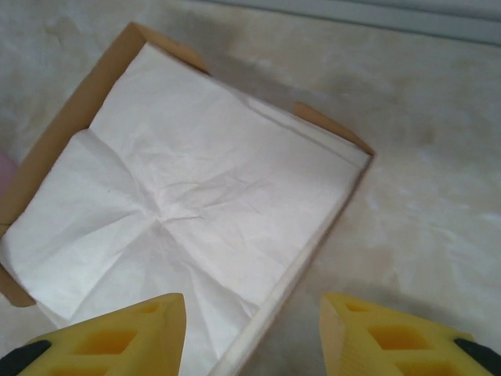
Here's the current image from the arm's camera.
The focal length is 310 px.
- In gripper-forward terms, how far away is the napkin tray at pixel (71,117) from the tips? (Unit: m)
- roughly 0.169 meters
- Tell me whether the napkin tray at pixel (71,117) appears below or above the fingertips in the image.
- above
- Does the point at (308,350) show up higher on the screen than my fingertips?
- no
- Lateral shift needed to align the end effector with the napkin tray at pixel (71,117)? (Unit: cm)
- 13.8 centimeters to the left
